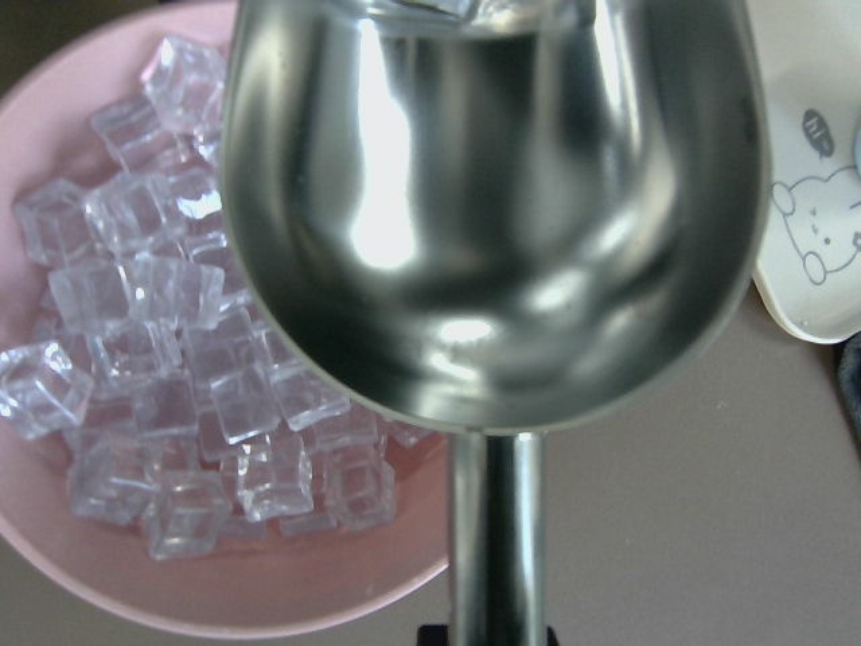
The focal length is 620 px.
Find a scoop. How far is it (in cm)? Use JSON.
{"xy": [494, 205], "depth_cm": 13.8}
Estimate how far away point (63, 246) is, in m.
0.208
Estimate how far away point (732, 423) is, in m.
0.320
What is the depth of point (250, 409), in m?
0.219
